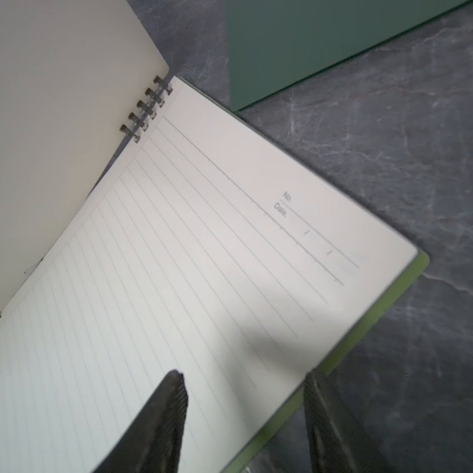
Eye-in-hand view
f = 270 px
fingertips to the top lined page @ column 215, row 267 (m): 0.050
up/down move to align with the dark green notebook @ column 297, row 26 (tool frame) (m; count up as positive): 0.114
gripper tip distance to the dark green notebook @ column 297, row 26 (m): 0.172
